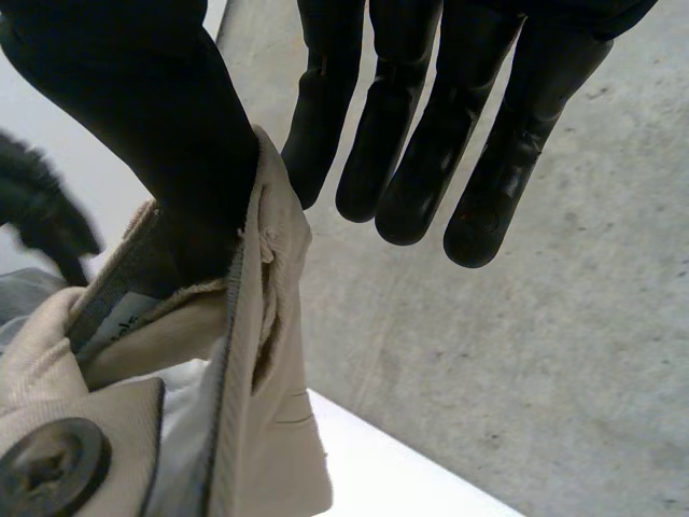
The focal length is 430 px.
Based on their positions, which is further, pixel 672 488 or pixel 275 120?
pixel 275 120

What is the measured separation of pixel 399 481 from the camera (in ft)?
1.796

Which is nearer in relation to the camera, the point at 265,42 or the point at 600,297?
the point at 600,297

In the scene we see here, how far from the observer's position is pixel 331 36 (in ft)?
0.451

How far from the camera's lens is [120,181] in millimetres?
843

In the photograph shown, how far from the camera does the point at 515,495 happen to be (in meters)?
0.579

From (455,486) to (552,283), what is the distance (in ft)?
1.021

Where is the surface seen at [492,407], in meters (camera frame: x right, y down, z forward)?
(0.217, 0.218, 0.602)

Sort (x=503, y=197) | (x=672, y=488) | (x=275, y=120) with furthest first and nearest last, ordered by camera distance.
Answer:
(x=275, y=120) → (x=672, y=488) → (x=503, y=197)

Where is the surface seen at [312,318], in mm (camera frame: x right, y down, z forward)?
(-50, 113, 760)

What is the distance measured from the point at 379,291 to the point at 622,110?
422 millimetres

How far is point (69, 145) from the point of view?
2.485 ft

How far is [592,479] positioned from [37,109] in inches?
39.59

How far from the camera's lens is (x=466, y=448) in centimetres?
61.6

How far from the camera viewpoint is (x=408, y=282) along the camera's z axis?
0.678 meters

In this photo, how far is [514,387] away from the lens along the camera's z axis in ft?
1.938

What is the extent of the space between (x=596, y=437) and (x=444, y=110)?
57.6 centimetres

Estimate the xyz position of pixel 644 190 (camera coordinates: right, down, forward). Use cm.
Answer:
(38.4, -8.2, 53.1)

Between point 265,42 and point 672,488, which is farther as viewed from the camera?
point 265,42

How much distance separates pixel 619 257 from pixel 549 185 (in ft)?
0.424

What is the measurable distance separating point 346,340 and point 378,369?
0.074 metres

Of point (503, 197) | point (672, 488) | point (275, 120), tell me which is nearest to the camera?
point (503, 197)

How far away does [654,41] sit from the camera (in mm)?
537
